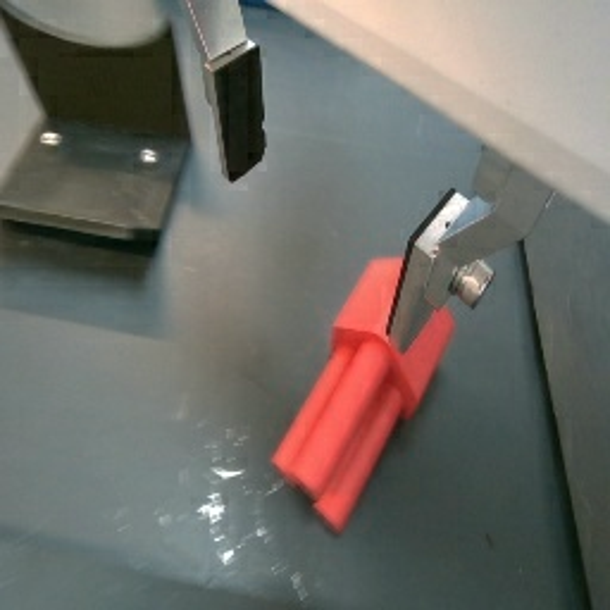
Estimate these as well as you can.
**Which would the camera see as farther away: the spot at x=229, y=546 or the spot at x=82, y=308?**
spot at x=82, y=308

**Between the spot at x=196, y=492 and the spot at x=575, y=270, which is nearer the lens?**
spot at x=196, y=492

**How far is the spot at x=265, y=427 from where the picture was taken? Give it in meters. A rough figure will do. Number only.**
0.20

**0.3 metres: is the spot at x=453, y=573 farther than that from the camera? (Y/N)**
N

